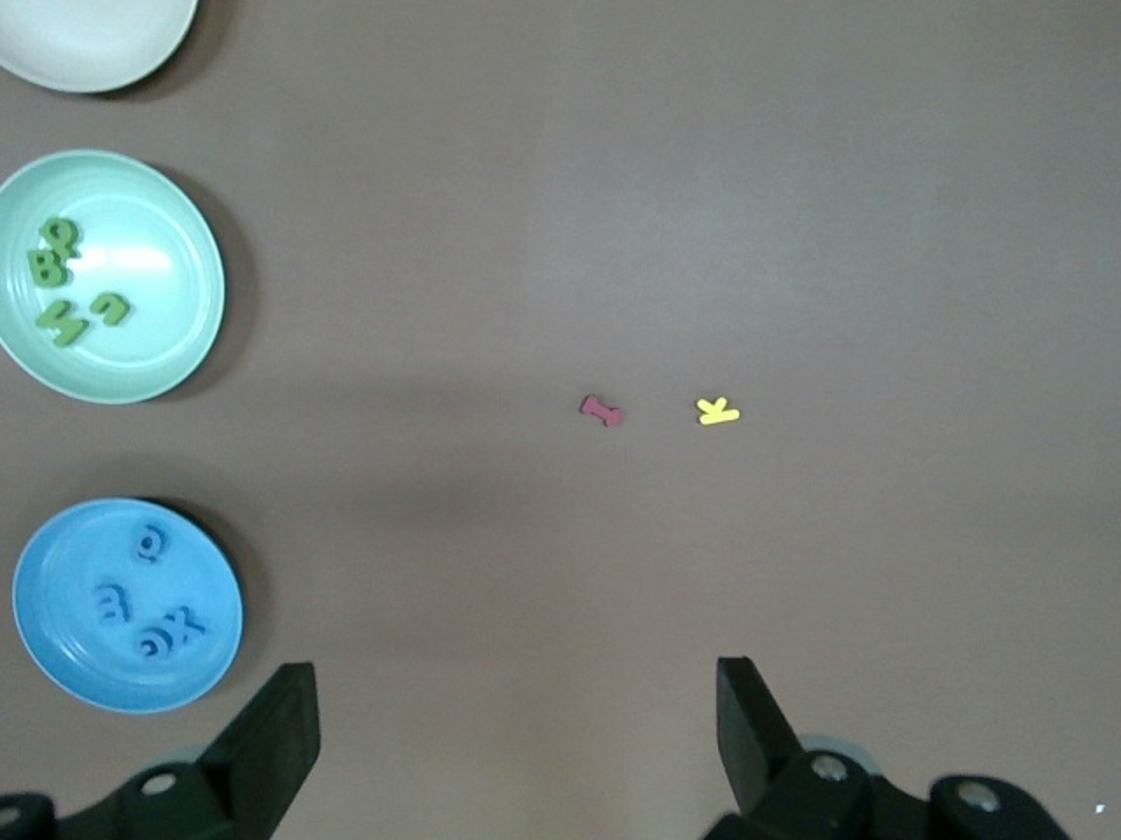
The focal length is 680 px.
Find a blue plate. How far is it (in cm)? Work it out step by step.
Position in the image: (126, 595)
Endpoints: (81, 699), (174, 512)
Size in the image = √((174 − 81)² + (699 − 512)²) = 209 px
Physical size ≈ 19.1 cm
Depth = focal length × physical size ÷ size in the image = 680 × 19.1 ÷ 209 = 62.1 cm
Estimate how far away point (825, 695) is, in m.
0.625
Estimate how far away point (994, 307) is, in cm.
56.4
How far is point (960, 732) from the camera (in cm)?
63.1
